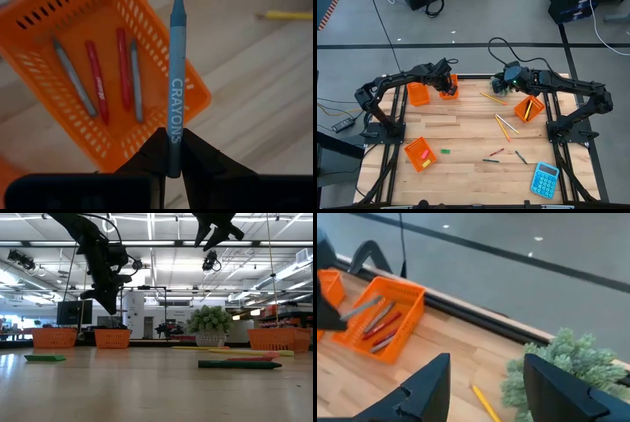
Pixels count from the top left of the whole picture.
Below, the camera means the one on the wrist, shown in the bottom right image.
1. Tell me the along-axis distance from the gripper's tips to the small green plant seen at <581, 359>. Round it.
6in
2. Does reaching the small green plant seen at <581, 359> mean moving the hand left or right?
Right
